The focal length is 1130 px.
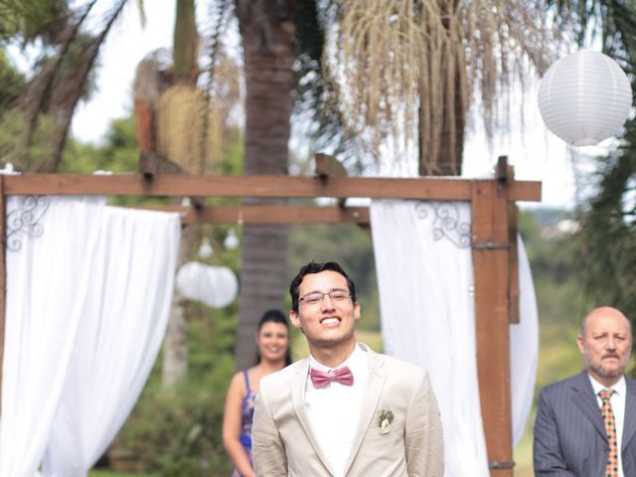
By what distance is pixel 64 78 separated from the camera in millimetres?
7957

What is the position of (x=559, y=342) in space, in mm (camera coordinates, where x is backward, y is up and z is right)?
(-24672, -2261, 5268)

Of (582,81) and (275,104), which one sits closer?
(582,81)

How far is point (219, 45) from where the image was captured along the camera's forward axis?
787cm

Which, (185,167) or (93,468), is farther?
(93,468)

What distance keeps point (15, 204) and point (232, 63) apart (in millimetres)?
5347

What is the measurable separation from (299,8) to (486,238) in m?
3.90

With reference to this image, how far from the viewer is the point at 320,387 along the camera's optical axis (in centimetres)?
332

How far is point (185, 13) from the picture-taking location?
261 inches

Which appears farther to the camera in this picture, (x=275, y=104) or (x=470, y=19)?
(x=275, y=104)

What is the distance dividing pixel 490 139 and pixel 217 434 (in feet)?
20.0

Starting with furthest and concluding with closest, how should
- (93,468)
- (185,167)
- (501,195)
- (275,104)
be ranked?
(93,468)
(185,167)
(275,104)
(501,195)

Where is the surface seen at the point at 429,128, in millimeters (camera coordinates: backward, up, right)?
(-5930, 575, 585)

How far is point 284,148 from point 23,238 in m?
3.03

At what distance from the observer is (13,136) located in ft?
25.5

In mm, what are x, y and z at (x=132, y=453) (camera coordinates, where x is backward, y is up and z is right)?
(-11688, -2219, -1911)

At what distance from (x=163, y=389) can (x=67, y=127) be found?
5.38 meters

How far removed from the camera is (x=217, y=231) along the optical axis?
54.1ft

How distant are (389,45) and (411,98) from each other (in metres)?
0.28

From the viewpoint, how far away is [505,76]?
18.3 feet

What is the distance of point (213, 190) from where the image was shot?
545 centimetres

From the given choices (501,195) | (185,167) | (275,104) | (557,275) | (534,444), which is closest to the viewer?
(534,444)

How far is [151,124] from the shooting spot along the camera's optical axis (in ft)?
36.8
